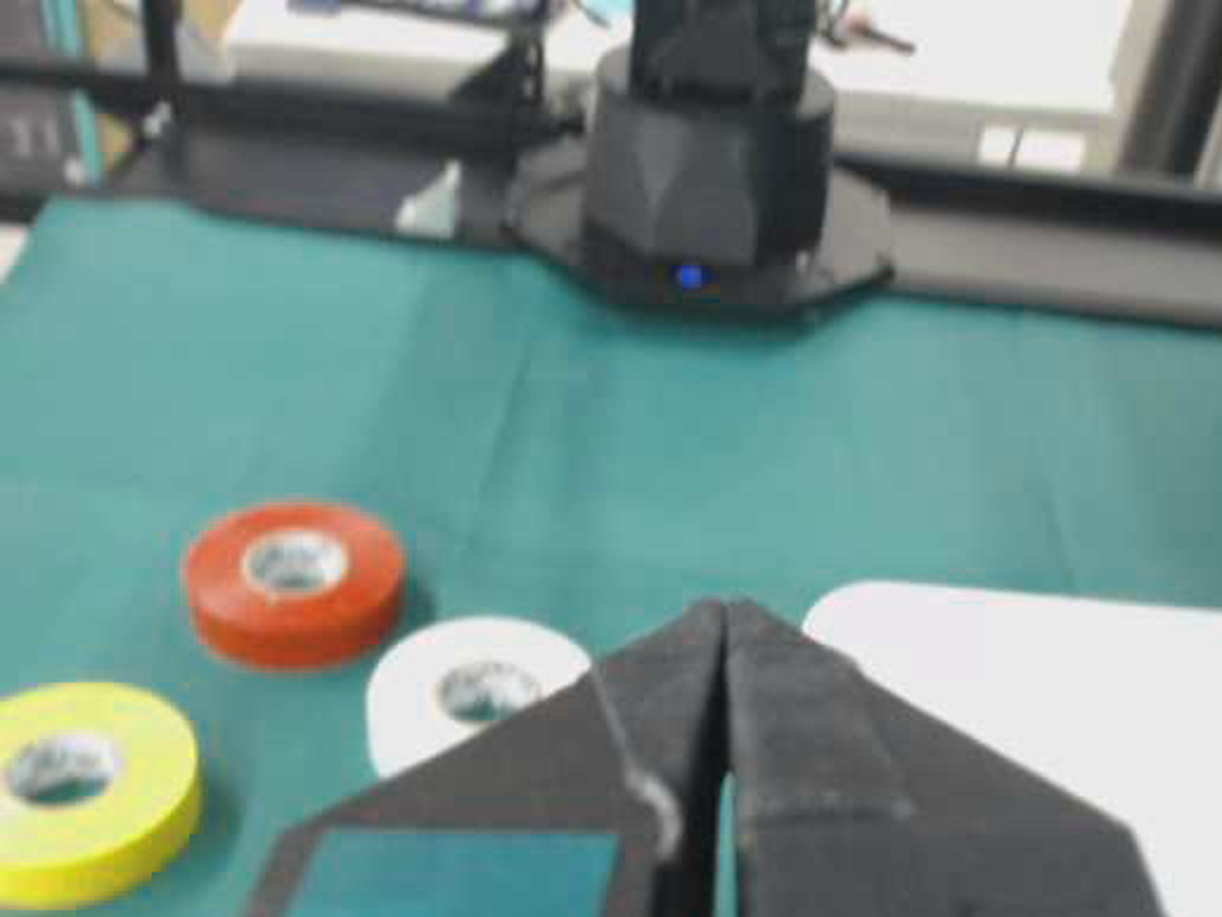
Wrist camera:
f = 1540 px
What would you say the width of the red roll at x=292, y=581 is?
[1] 1.5 inches [2] 2.8 inches
[2]

Find the depth of the white roll at x=455, y=676.
[1] 140.7 inches [2] 20.1 inches [3] 73.5 inches [4] 38.4 inches
[2]

dist the white roll at x=455, y=676 to the red roll at x=292, y=581?
[1] 1.3 inches [2] 0.8 inches [3] 3.4 inches [4] 2.1 inches
[3]

Quick one: depth of the yellow tape at x=98, y=757?
[1] 29.7 inches [2] 18.7 inches [3] 75.0 inches [4] 47.2 inches
[2]

What distance separates the red roll at x=292, y=581 from the camera?
[1] 33.2 inches [2] 21.8 inches [3] 14.3 inches
[2]

